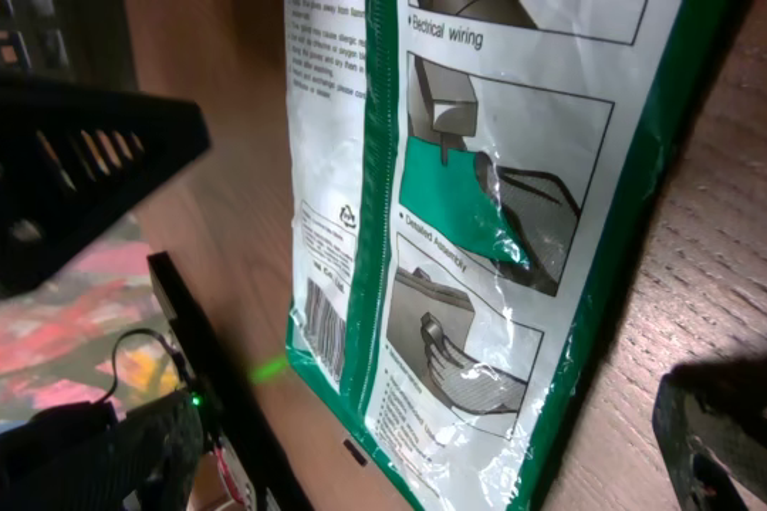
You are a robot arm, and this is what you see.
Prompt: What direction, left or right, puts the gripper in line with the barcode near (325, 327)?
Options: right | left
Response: left

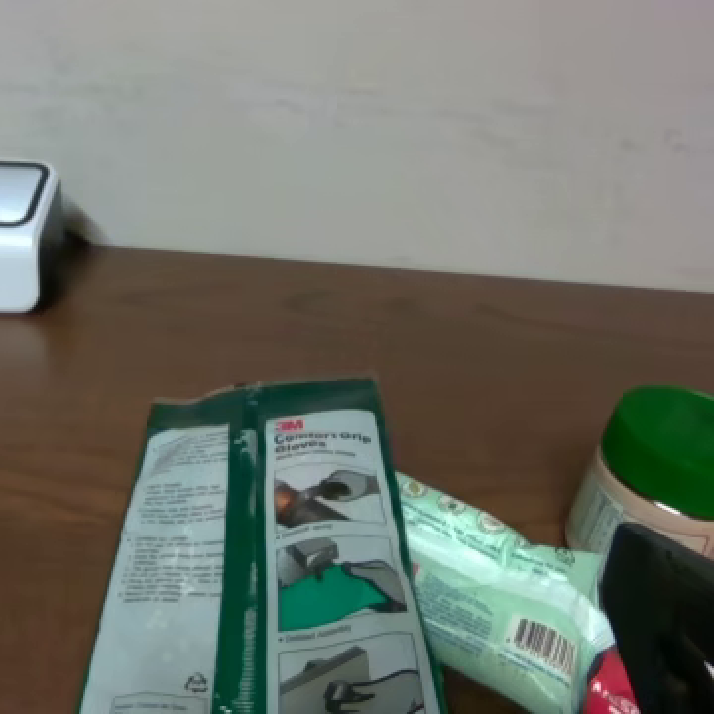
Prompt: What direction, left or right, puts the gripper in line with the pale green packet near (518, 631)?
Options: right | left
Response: right

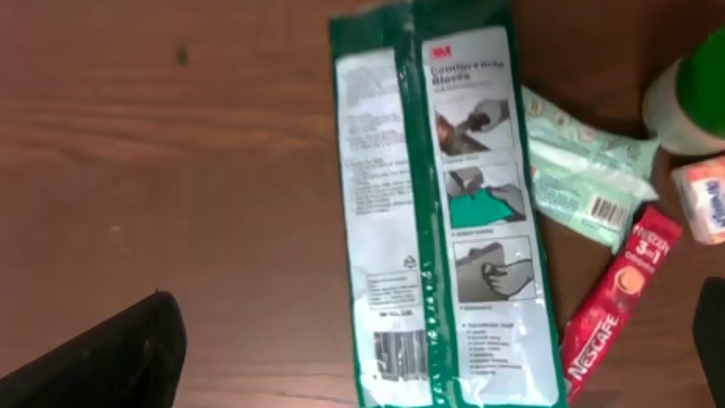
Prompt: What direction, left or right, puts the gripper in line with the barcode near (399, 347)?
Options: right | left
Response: left

